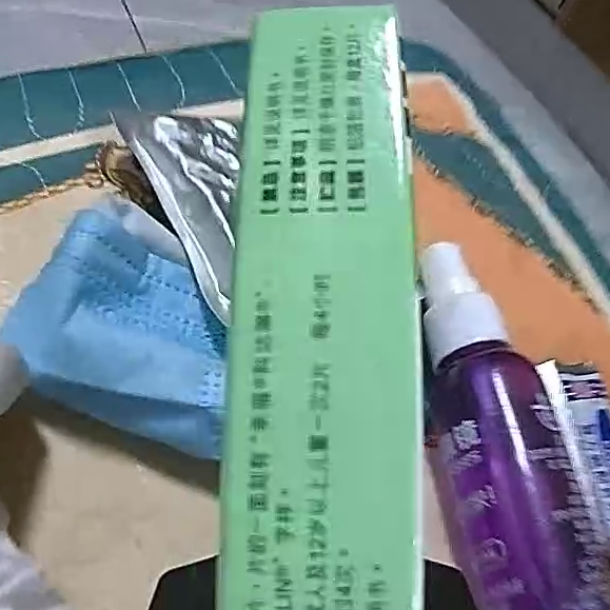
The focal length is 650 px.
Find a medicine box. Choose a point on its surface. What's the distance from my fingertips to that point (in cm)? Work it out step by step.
Where the fingertips would meet: at (304, 529), depth ≈ 13.1 cm
Medicine box: at (319, 406), depth ≈ 6.0 cm
Ahead = object depth - fingertip depth = 6.0 - 13.1 = -7.1 cm
Right of the fingertips ≈ 0.2 cm
Down from the fingertips ≈ -3.0 cm
Straight-line distance = √(ahead² + right² + down²) = √((-7.1)² + 0.2² + (-3.0)²) = 7.7 cm
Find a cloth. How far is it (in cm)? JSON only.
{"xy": [124, 500], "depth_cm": 14.8}
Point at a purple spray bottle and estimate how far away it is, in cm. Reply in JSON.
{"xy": [514, 469], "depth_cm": 14.5}
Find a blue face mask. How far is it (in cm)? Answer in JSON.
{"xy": [124, 342], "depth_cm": 14.2}
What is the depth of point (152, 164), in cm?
17.3
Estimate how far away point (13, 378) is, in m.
0.12
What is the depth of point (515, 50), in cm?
70.9
